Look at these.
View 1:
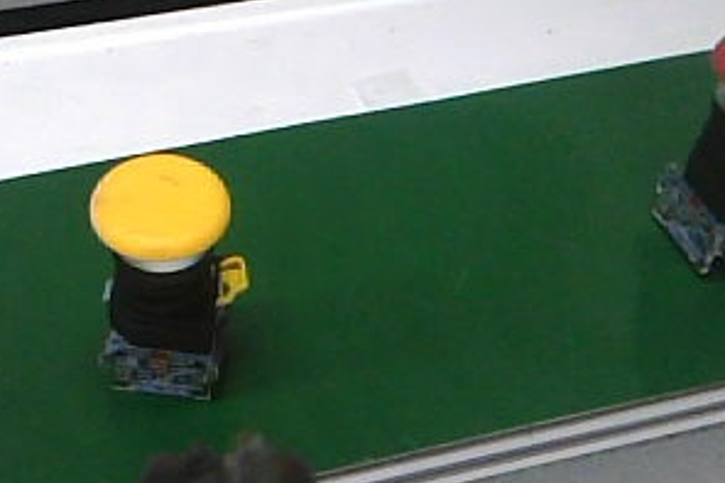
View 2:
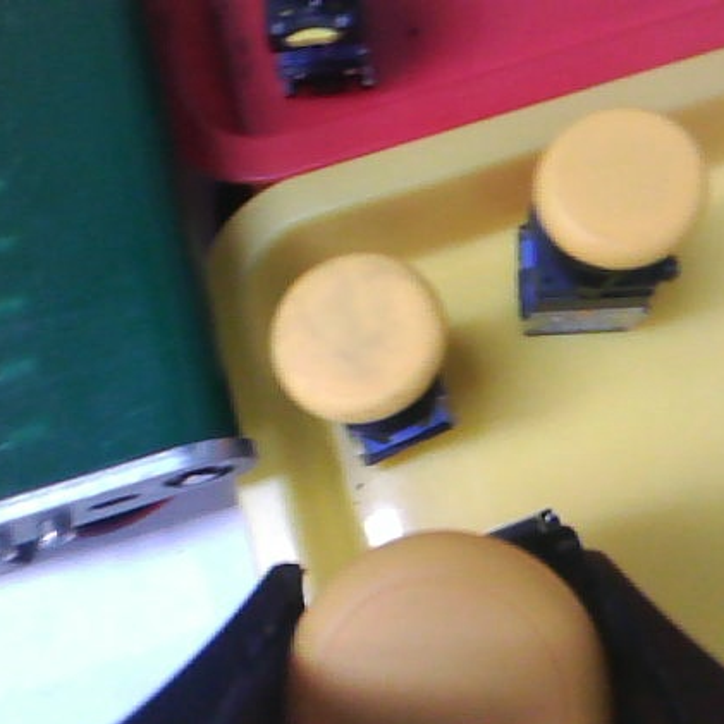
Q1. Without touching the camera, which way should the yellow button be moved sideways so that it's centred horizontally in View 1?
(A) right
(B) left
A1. A

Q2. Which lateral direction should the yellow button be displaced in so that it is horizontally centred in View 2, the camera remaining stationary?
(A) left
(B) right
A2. A

